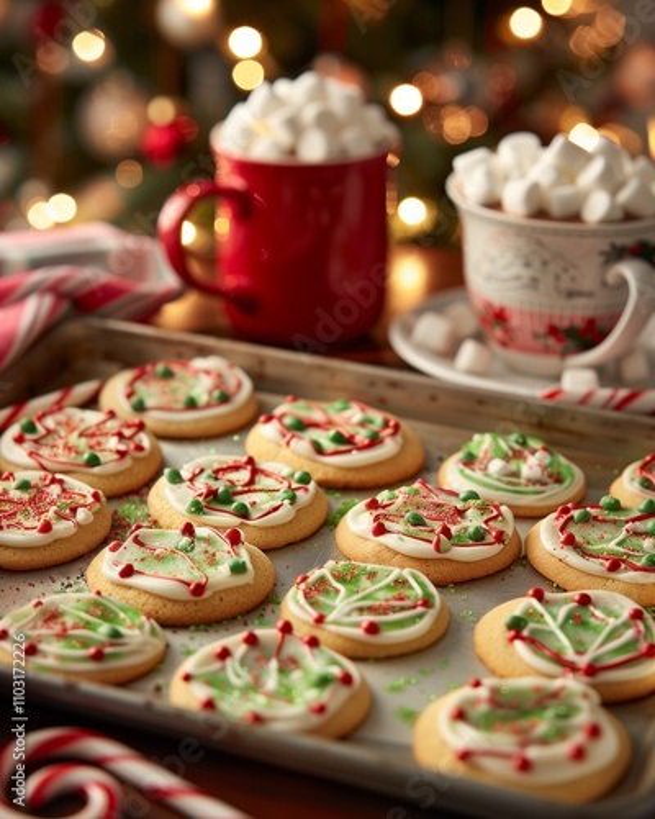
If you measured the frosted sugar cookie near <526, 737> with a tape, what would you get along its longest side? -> approx. 7 cm
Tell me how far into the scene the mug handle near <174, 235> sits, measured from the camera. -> approx. 85 cm
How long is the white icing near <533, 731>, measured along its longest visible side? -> approx. 6 cm
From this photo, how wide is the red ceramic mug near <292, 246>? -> approx. 11 cm
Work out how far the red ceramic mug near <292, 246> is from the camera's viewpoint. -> approx. 85 cm
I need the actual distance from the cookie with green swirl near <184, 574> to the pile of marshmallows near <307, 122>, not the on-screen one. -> approx. 25 cm
